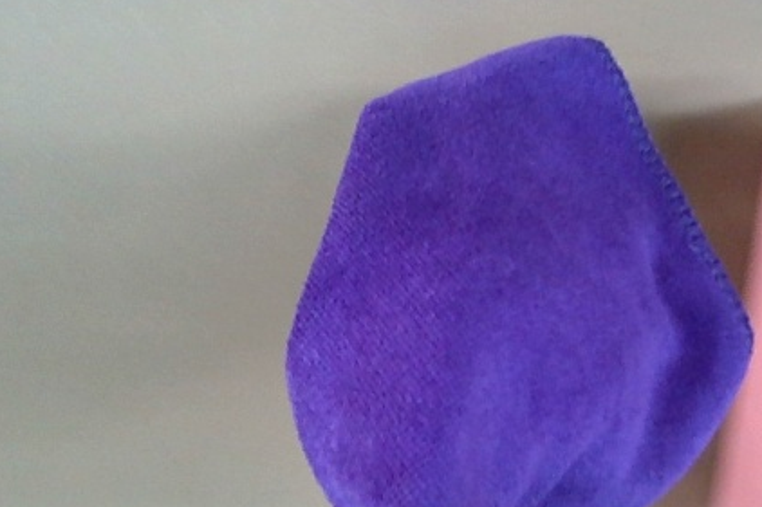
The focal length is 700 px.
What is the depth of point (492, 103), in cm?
16.1
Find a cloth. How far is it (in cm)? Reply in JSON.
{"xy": [522, 340], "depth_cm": 14.9}
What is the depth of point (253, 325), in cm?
34.0
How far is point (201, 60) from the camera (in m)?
0.292
